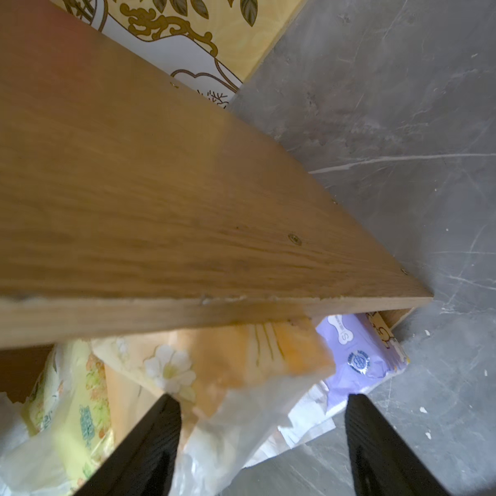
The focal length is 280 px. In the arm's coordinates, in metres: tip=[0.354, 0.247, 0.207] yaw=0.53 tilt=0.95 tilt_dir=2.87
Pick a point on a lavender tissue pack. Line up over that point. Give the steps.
Lavender tissue pack: at (369, 355)
Going straight down, the gripper lands at: (259, 408)
Offset right in the image ≈ -0.014 m, after correcting for the viewing angle (in raw pixels, the point is right of the landing spot)
Offset up in the image ≈ -0.001 m
Image right, in the arm's axes = (cos(yaw), sin(yaw)) = (cos(0.53), sin(0.53)) = (0.863, 0.506)
Image up, in the arm's axes = (-sin(yaw), cos(yaw)) = (-0.506, 0.863)
Move = offset right × image right + offset up × image up = -0.014 × (0.863, 0.506) + (-0.001) × (-0.506, 0.863) = (-0.012, -0.008) m
New position = tip + move = (0.354, 0.247) + (-0.012, -0.008) = (0.342, 0.239) m
Distance to move = √((-0.012)² + (-0.008)²) = 0.014 m
Lined up before the move (within 0.02 m)? 0.014 < 0.02, so yes
